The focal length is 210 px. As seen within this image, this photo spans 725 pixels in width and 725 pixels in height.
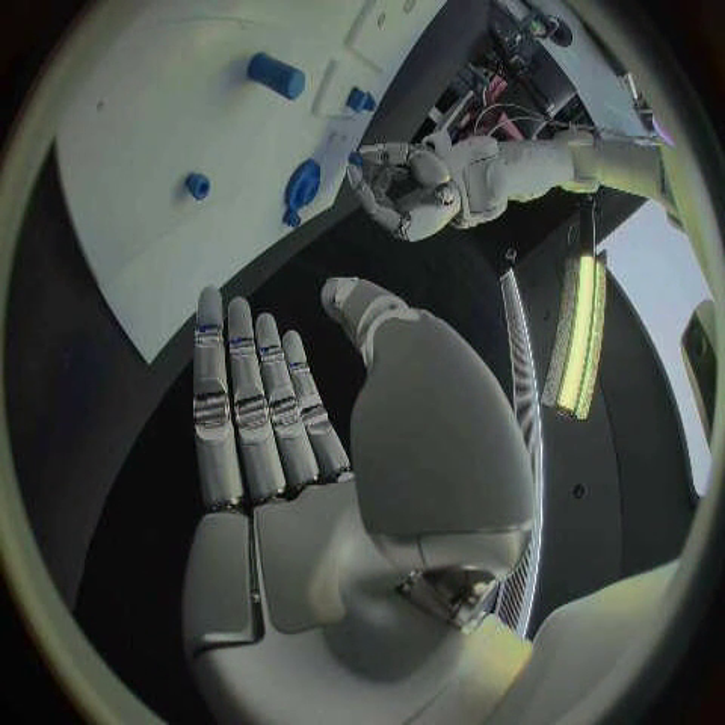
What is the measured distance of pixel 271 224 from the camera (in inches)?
9.36

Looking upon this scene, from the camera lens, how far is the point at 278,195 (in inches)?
8.25

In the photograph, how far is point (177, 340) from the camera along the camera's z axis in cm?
19.1

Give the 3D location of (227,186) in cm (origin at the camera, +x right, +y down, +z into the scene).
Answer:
(-11.5, -12.2, 13.1)

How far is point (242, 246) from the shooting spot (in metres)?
0.210

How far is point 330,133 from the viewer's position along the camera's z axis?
20.0cm

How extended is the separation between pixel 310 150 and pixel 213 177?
0.137 m

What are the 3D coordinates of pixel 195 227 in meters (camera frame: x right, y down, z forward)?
(-0.139, -0.091, 0.125)

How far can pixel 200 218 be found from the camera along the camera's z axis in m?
0.124

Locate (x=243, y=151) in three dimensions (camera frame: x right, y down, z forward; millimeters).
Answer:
(-96, -140, 119)

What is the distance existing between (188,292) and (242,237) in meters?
0.080

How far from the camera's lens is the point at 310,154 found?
0.204 metres

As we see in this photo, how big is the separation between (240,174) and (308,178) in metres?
0.110

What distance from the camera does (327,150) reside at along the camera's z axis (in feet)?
0.744

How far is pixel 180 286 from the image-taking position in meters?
0.145
